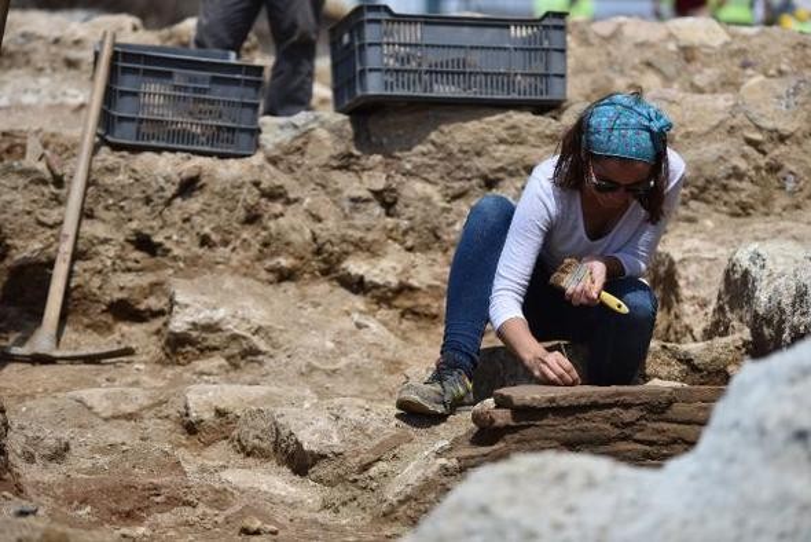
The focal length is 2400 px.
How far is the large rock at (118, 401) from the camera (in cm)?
778.2
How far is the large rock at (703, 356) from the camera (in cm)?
755.2
